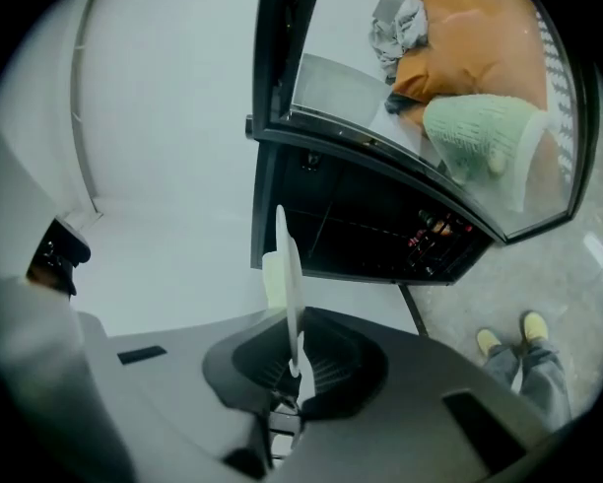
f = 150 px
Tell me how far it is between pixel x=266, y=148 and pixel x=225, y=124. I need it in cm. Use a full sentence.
Going straight from pixel x=266, y=148 to pixel x=225, y=124 covers 63.3 centimetres.
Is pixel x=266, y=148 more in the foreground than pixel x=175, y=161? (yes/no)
Yes
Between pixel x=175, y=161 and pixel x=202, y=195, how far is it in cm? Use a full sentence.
Measured point to point, pixel x=202, y=195 and pixel x=175, y=161 are 26.0 centimetres apart.
